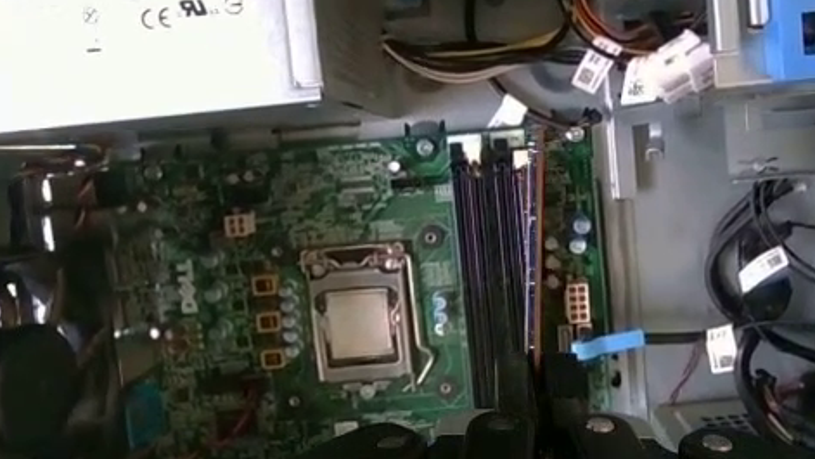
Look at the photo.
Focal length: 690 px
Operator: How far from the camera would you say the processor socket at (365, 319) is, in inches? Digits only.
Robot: 13.0
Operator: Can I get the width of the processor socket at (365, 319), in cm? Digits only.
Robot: 4.9
